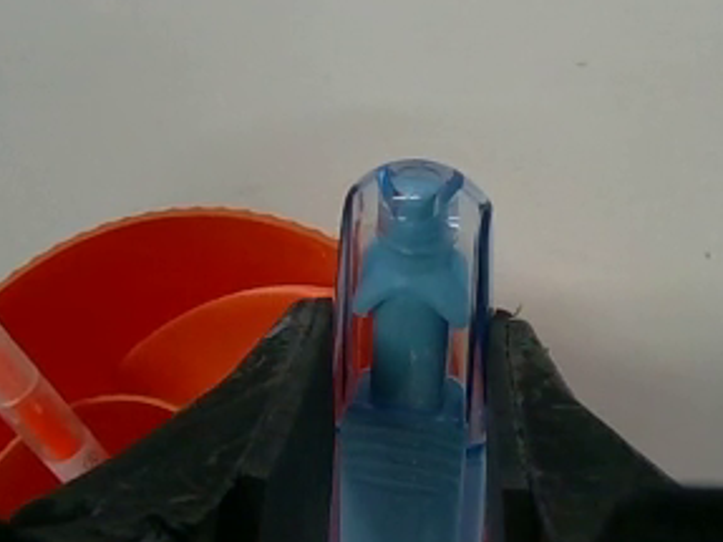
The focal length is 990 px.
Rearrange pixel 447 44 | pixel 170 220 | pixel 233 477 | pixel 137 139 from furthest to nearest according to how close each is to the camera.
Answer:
pixel 137 139 > pixel 447 44 > pixel 170 220 > pixel 233 477

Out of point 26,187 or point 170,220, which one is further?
point 26,187

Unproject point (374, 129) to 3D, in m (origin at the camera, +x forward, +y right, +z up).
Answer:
(0.323, 0.005, 0.046)

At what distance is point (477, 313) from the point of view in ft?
0.448

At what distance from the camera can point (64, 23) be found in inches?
14.38

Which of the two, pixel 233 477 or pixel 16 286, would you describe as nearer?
pixel 233 477

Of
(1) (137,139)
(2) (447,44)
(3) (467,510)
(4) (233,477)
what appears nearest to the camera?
(4) (233,477)

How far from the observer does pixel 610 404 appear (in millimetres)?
283

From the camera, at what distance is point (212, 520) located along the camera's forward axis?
0.242 ft

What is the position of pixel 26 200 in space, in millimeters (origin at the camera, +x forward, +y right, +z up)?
(351, -115, 25)

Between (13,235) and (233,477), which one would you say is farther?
(13,235)

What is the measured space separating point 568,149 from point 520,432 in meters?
0.220

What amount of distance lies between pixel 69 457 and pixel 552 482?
0.129 m

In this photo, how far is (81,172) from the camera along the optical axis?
1.143ft

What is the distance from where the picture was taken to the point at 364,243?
0.135 meters

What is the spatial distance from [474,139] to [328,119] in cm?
5.0

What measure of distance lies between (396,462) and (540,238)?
0.178 metres

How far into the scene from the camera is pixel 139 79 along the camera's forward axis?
351 millimetres

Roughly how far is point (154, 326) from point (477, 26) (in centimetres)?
14.1

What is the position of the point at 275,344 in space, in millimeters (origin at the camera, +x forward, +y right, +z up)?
(130, -11, -9)

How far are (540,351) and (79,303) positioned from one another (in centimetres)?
15.4

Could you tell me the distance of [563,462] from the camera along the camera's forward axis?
0.088 m

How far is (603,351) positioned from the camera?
0.941ft
